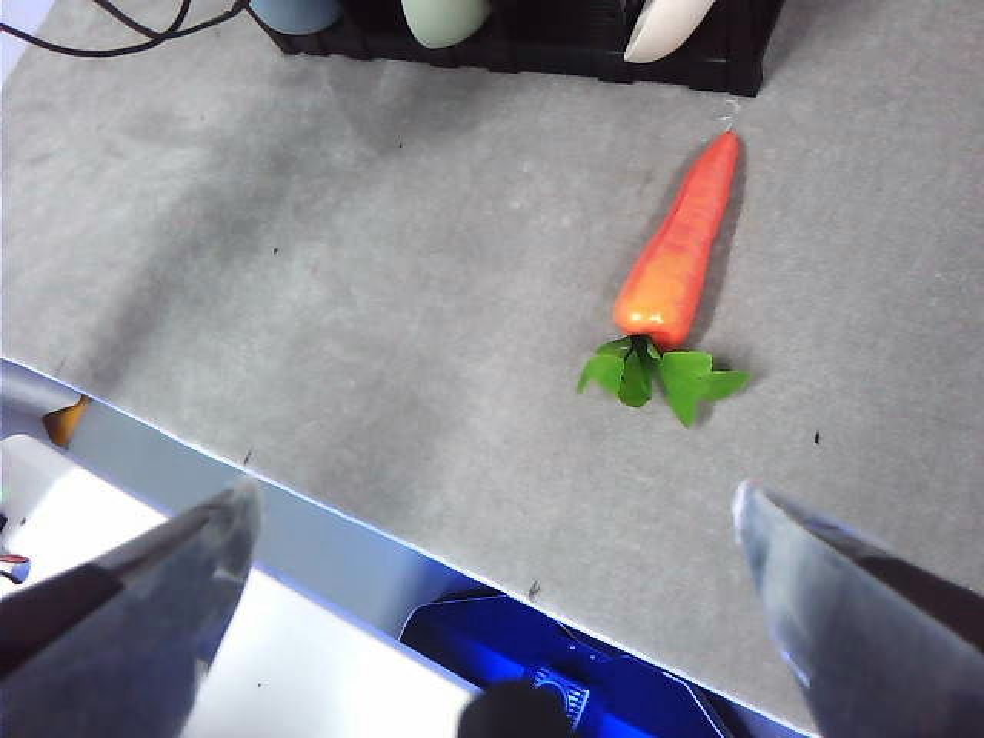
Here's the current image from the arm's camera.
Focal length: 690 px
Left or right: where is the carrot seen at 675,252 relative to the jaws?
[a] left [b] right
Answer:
[b] right
